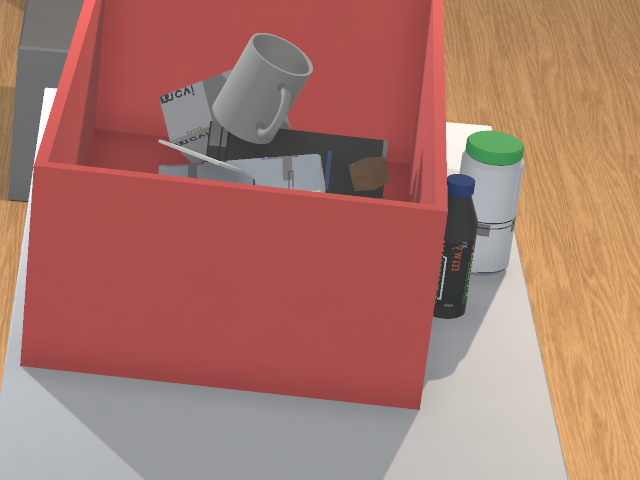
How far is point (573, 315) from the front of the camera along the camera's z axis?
4.88 meters

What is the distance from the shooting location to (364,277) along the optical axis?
8.831 ft

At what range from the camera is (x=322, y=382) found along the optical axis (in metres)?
2.74

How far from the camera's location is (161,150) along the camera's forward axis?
3240 millimetres

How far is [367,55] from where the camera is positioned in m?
3.22

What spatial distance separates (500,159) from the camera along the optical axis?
2.98 m

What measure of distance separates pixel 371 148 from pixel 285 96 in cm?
15.1

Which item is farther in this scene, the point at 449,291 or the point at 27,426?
the point at 449,291

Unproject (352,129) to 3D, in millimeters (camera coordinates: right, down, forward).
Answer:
(38, -131, 3264)

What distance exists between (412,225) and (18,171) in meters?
2.44

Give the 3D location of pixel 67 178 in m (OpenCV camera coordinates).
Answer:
(-0.243, -0.059, 2.656)

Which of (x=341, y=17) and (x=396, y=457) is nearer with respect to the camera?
(x=396, y=457)

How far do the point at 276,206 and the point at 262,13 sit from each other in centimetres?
59.0

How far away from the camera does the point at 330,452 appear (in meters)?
2.66

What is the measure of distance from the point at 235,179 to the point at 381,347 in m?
0.30

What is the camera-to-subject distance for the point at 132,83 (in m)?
3.25

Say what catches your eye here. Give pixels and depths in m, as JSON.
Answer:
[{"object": "mug", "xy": [262, 88], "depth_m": 3.001}, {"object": "cube", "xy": [369, 173], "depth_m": 3.030}]

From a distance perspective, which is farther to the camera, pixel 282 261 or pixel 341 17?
pixel 341 17
